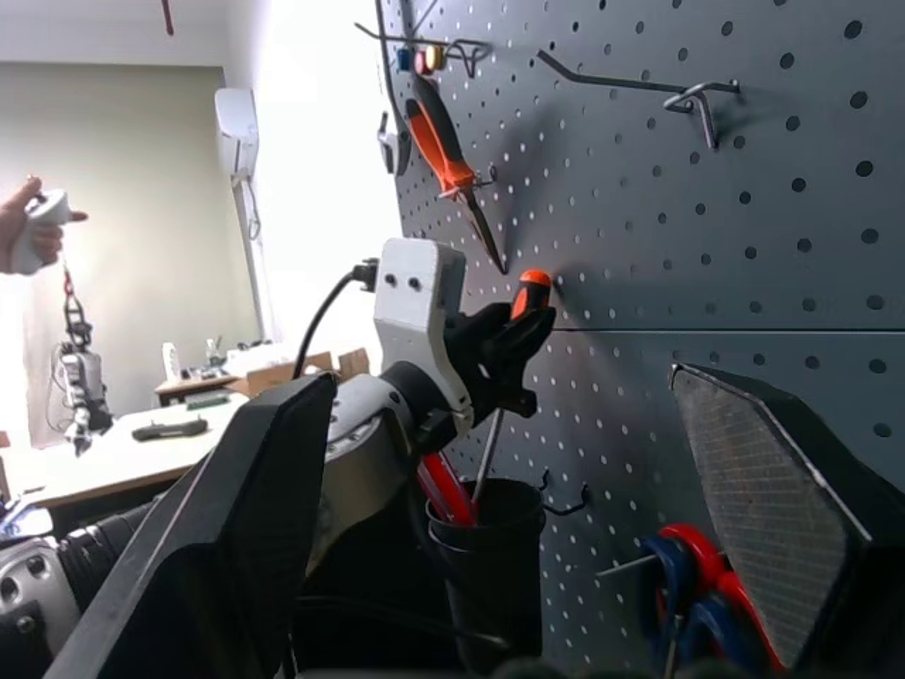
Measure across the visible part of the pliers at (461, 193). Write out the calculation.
True size ~ 13.8 cm
Edges: (413, 85), (489, 257)
Apparent size = sqrt((489 - 413)**2 + (257 - 85)**2) = 188 px
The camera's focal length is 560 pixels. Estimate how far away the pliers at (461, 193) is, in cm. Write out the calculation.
Depth = focal length * true size / apparent size = 560 * 13.8 / 188 = 41.1 cm
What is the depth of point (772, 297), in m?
0.229
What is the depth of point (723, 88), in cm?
22.4
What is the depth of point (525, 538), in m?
0.364
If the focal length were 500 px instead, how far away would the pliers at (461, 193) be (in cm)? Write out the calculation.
Depth = focal length * true size / apparent size = 500 * 13.8 / 188 = 36.7 cm
